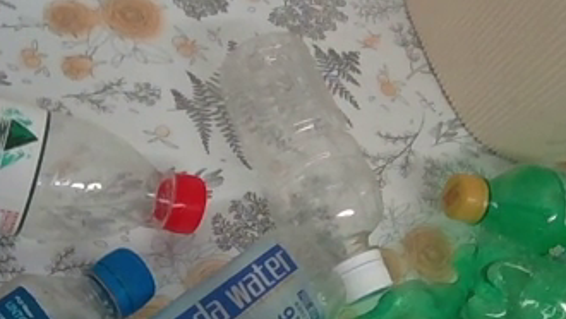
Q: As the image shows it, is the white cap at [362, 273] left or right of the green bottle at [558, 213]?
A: left
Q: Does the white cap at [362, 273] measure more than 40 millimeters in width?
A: no
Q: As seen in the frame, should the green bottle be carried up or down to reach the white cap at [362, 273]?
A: down
